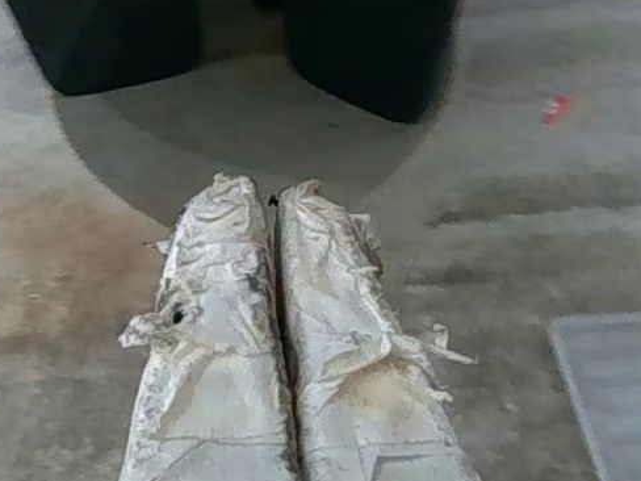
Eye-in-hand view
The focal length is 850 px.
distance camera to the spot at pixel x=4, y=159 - 116.4 centimetres.
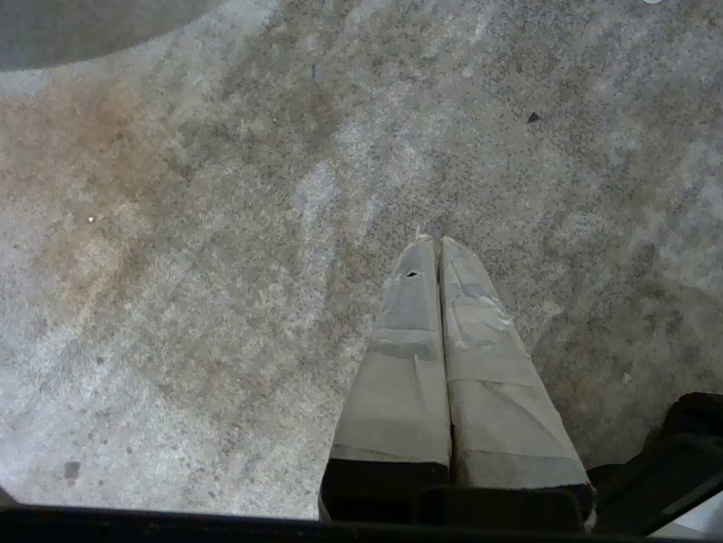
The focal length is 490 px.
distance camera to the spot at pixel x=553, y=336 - 55.3 centimetres.
